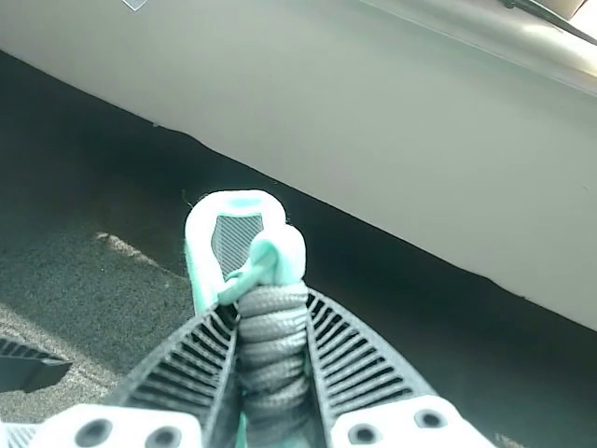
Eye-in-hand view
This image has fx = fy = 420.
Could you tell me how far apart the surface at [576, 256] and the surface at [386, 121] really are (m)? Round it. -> My estimate is 0.23 m.
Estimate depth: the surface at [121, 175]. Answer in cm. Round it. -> Roughly 51 cm from the viewpoint.
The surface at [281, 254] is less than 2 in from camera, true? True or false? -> False
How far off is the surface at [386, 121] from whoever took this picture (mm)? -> Approximately 424 mm.
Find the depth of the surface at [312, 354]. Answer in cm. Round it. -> About 10 cm from the camera.
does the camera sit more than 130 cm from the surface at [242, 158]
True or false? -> False
